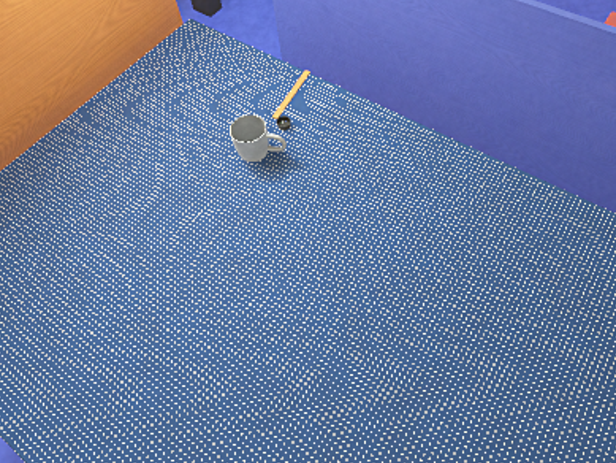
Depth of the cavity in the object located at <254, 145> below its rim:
2.8 in
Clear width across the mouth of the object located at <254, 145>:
2.9 in
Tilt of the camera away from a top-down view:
31 deg
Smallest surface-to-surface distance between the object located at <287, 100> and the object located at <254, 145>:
2.6 in
